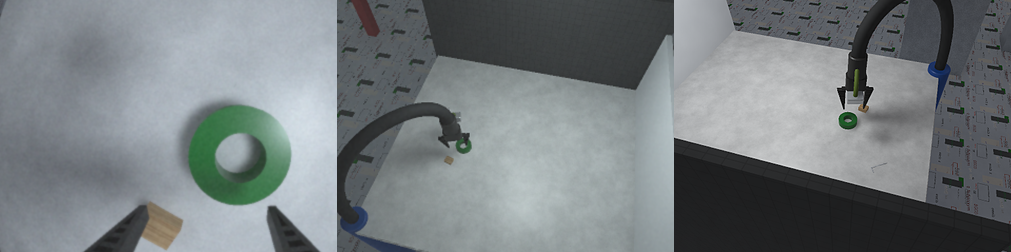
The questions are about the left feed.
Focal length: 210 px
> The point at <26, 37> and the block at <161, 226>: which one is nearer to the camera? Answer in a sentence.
It's the block at <161, 226>.
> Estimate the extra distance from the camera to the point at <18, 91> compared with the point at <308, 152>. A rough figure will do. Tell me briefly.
by 5 cm
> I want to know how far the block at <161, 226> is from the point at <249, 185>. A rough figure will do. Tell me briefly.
Around 7 cm, point to point.
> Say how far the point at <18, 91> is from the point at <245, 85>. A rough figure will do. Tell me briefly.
roughly 21 cm
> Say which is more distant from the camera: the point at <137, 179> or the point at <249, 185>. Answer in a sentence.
The point at <137, 179> is deeper.
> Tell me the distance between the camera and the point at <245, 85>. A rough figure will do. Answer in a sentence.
The point at <245, 85> sits about 13 cm away.
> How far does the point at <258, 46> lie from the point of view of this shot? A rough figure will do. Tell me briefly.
Somewhere near 13 cm.
